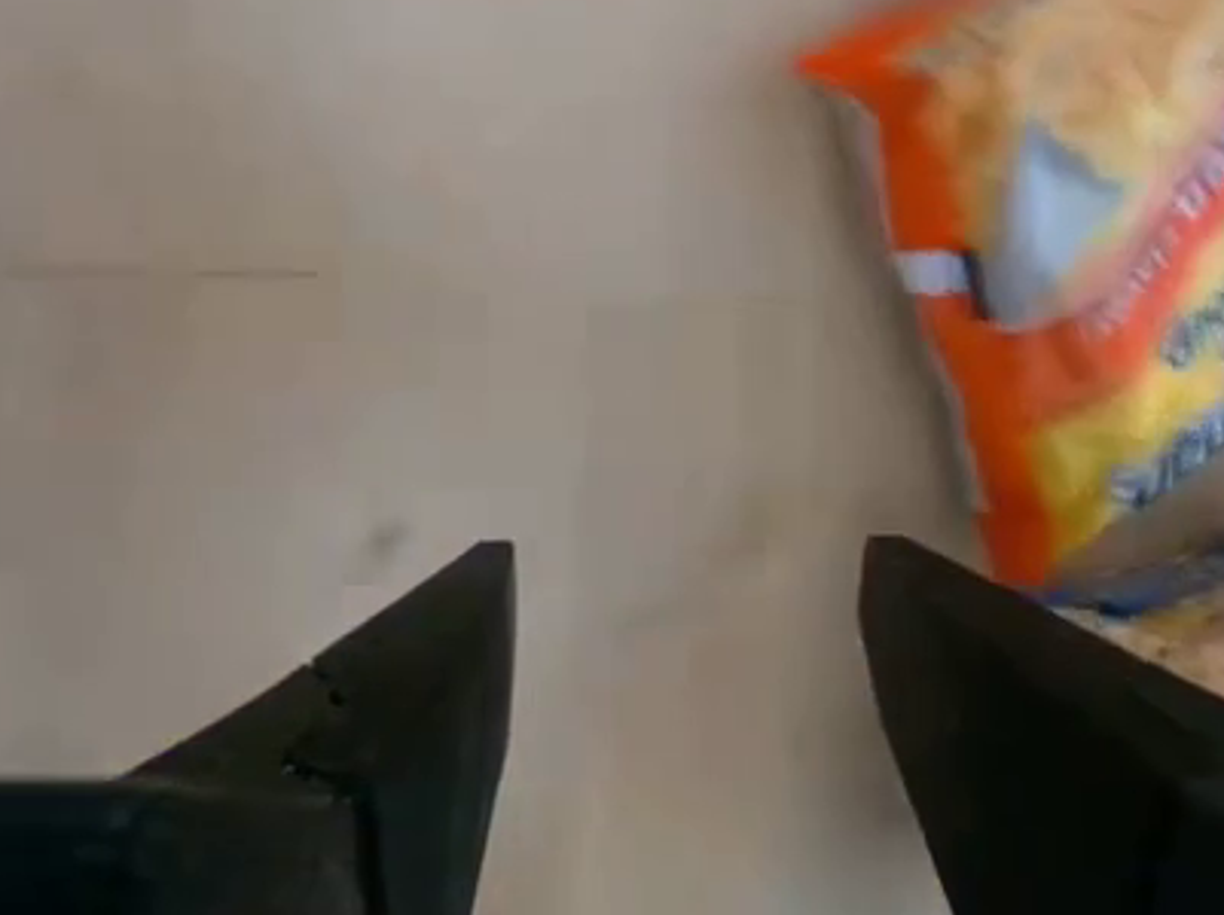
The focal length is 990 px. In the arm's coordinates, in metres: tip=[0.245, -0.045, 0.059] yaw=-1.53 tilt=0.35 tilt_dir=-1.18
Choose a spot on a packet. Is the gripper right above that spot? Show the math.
Packet: pixel (1140, 108)
Going straight down, the gripper lands at: (522, 425)
Offset right in the picture ~ 0.098 m
Offset up in the picture ~ 0.054 m
Picture right, in the arm's axes = (cos(yaw), sin(yaw)) = (cos(-1.53), sin(-1.53)) = (0.041, -0.999)
Picture up, in the arm's axes = (-sin(yaw), cos(yaw)) = (0.999, 0.041)
Move = offset right * picture right + offset up * picture up = 0.098 * (0.041, -0.999) + 0.054 * (0.999, 0.041) = (0.058, -0.096) m
Goal = tip + move = (0.245, -0.045) + (0.058, -0.096) = (0.303, -0.141) m
Distance to move = sqrt(0.058**2 + (-0.096)**2) = 0.112 m
Lined up (within 0.02 m)? 0.112 >= 0.02, so no
